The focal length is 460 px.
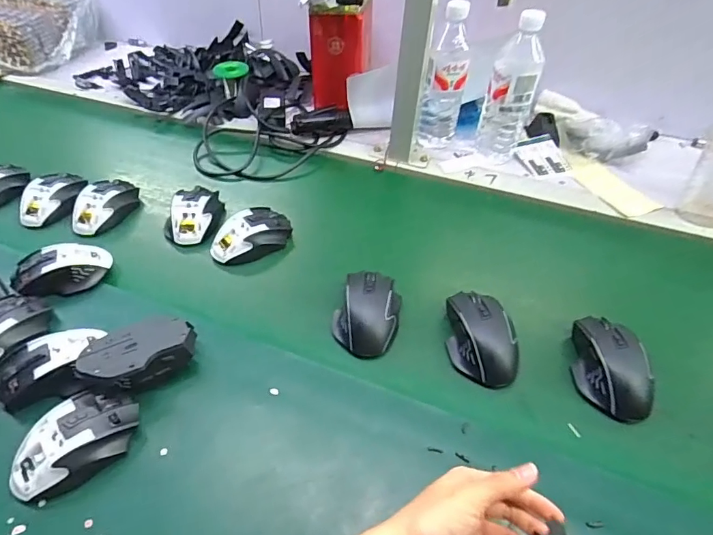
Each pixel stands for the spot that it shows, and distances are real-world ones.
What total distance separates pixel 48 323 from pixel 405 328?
424mm

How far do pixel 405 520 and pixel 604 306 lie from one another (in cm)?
58.3

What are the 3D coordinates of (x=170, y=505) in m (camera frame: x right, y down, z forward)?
(-0.167, 0.213, 0.400)

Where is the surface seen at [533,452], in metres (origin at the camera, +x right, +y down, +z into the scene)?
(0.164, 0.174, 0.457)

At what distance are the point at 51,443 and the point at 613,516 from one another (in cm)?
50.7

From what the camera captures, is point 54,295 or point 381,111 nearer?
point 54,295

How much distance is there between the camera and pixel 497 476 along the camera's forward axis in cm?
33.8

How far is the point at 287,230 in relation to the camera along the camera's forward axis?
641mm

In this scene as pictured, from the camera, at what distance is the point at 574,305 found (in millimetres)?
802

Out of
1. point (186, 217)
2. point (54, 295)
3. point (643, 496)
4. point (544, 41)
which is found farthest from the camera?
point (544, 41)

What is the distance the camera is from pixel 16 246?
2.007 feet

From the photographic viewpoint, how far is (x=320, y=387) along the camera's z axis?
0.49 meters

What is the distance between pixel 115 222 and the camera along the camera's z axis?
644 millimetres

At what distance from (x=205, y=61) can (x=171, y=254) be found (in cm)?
57.0

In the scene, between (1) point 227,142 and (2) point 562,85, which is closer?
(1) point 227,142

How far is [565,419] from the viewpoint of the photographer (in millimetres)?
491

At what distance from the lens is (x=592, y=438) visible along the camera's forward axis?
47.8cm

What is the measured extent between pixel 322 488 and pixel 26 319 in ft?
1.24

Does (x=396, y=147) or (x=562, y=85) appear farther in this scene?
(x=562, y=85)

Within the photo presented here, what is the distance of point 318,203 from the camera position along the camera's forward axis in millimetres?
897

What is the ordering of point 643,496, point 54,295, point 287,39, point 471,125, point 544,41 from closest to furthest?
1. point 643,496
2. point 54,295
3. point 471,125
4. point 287,39
5. point 544,41

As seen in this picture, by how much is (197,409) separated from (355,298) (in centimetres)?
20.8

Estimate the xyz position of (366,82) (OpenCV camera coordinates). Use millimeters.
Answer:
(13, -309, 773)
